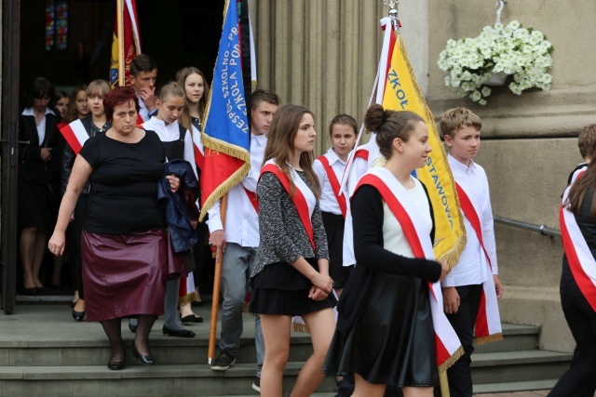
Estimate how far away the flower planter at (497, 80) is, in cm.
1356.9
